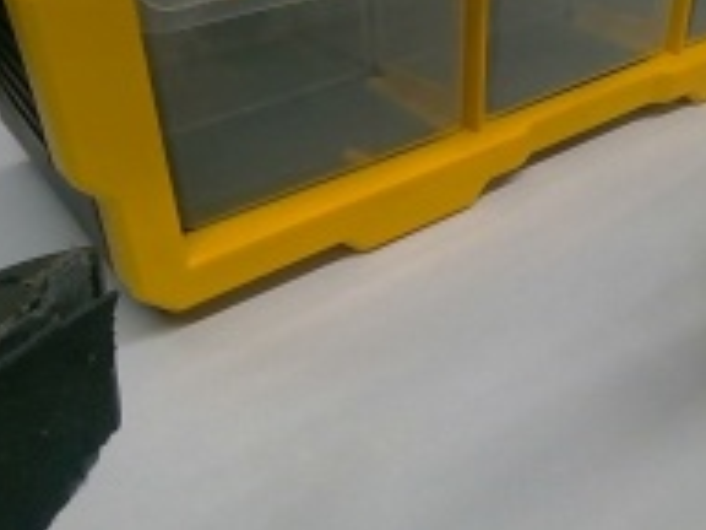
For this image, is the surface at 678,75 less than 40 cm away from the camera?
Yes
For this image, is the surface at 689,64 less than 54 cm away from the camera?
Yes
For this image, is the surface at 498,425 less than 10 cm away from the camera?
No
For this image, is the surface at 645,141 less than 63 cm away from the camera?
Yes
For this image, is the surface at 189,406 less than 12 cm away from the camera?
No
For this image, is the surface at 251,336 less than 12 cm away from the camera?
No
